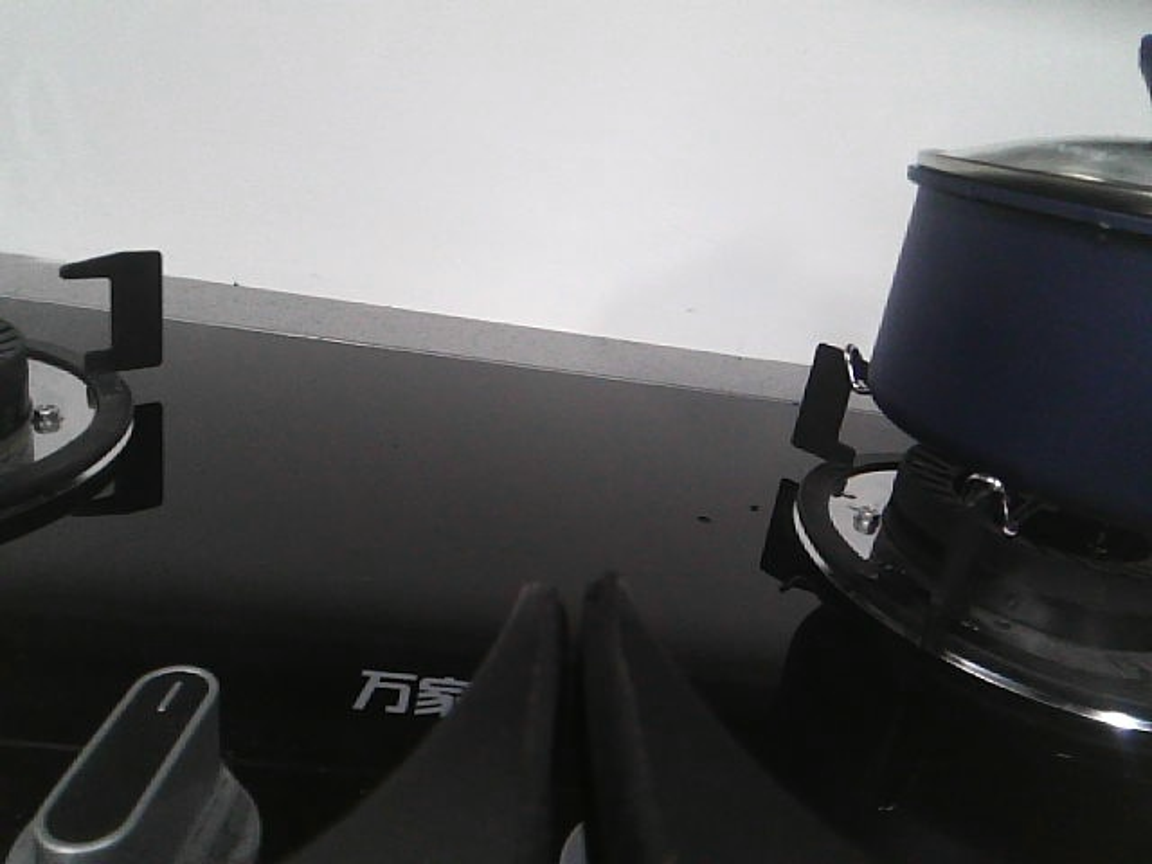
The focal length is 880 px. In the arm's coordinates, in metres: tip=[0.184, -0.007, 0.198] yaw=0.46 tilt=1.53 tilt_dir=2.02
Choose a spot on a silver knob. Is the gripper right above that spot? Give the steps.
Silver knob: at (135, 764)
Going straight down, the gripper lands: below the picture
Offset right in the picture ≈ -0.069 m
Offset up in the picture ≈ 0.025 m
Picture right, in the arm's axes = (cos(yaw), sin(yaw)) = (cos(0.46), sin(0.46)) = (0.896, 0.444)
Picture up, in the arm's axes = (-sin(yaw), cos(yaw)) = (-0.444, 0.896)
Move = offset right × picture right + offset up × picture up = -0.069 × (0.896, 0.444) + 0.025 × (-0.444, 0.896) = (-0.073, -0.008) m
New position = tip + move = (0.184, -0.007) + (-0.073, -0.008) = (0.111, -0.015) m
Distance to move = √((-0.073)² + (-0.008)²) = 0.073 m
Lined up (within 0.02 m)? 0.073 ≥ 0.02, so no
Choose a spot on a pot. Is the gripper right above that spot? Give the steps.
Pot: at (1026, 368)
Going straight down, the gripper lands: below the picture
Offset right in the picture ≈ 0.137 m
Offset up in the picture ≈ 0.150 m
Picture right, in the arm's axes = (cos(yaw), sin(yaw)) = (cos(0.46), sin(0.46)) = (0.896, 0.444)
Picture up, in the arm's axes = (-sin(yaw), cos(yaw)) = (-0.444, 0.896)
Move = offset right × picture right + offset up × picture up = 0.137 × (0.896, 0.444) + 0.150 × (-0.444, 0.896) = (0.056, 0.195) m
New position = tip + move = (0.184, -0.007) + (0.056, 0.195) = (0.240, 0.188) m
Distance to move = √(0.056² + 0.195²) = 0.203 m
Lined up (within 0.02 m)? 0.203 ≥ 0.02, so no
